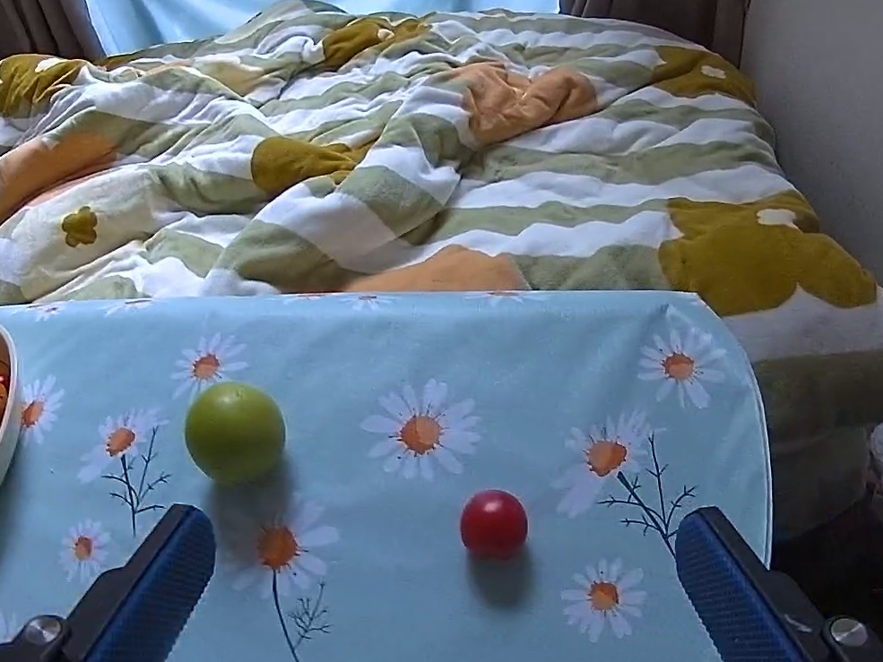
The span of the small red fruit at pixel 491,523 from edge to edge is 0.030 m.
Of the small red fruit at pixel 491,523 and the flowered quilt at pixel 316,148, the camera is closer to the small red fruit.
